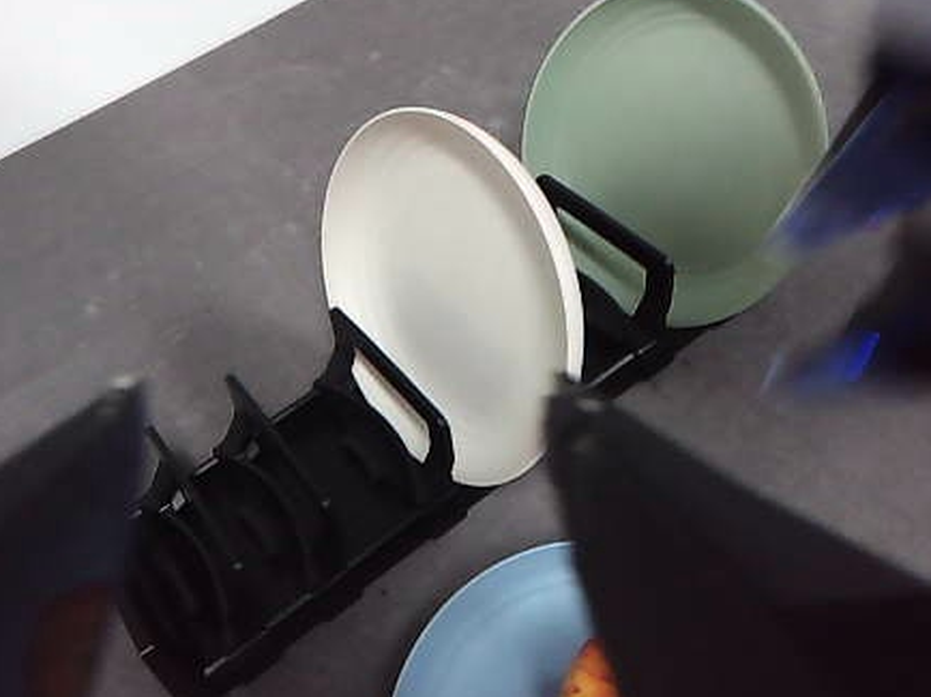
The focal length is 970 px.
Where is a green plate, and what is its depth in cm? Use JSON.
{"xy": [676, 108], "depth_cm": 56.2}
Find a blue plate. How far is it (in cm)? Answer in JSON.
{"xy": [494, 650], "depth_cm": 46.6}
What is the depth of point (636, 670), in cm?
9.1
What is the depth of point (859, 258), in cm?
59.1
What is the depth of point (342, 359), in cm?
56.5
